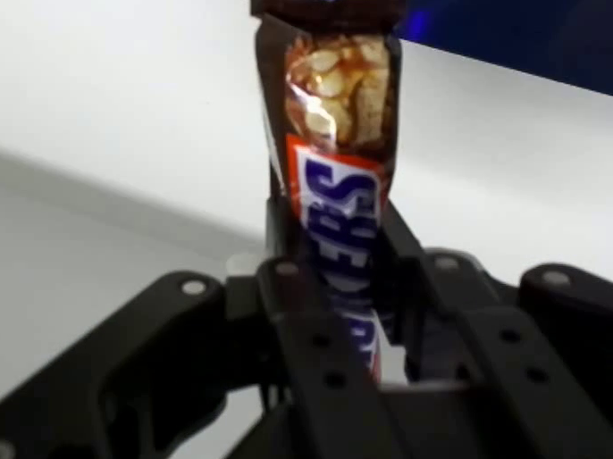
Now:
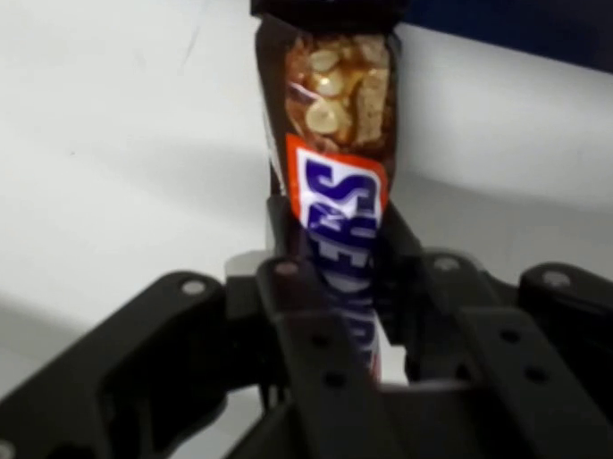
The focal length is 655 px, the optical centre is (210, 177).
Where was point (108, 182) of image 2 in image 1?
[228, 125]
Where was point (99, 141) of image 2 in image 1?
[226, 101]
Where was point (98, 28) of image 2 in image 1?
[238, 39]
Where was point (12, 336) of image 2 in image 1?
[130, 222]
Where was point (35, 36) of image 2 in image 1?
[193, 40]
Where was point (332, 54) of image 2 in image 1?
moved
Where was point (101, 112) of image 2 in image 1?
[231, 85]
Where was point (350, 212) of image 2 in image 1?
moved
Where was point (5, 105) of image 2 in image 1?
[162, 77]
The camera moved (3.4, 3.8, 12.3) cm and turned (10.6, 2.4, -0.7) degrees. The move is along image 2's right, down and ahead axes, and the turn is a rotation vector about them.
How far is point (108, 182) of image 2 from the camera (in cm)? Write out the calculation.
Match in image 1: (228, 125)
Lens distortion: small
Without the rotation = (228, 125) rotated by (-10.6, -2.4, 0.7) degrees = (200, 247)
Parallax in x = 200 - 108 = 92 px
Pixels from centre = 200 - 210 = -10 px
Depth = (focal length * move right - pixels from centre * move ahead) / parallax = (655 * 3.4 - (-10) * 12.3) / 92 = (2227 - (-123)) / 92 = 2350 / 92 = 25.5 cm
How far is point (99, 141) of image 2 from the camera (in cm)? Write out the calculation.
Match in image 1: (226, 101)
Lens distortion: small
Without the rotation = (226, 101) rotated by (-10.6, -2.4, 0.7) degrees = (199, 223)
Parallax in x = 199 - 99 = 100 px
Pixels from centre = 199 - 210 = -11 px
Depth = (focal length * move right - pixels from centre * move ahead) / parallax = (655 * 3.4 - (-11) * 12.3) / 100 = (2227 - (-135.3)) / 100 = 2362.3 / 100 = 23.6 cm
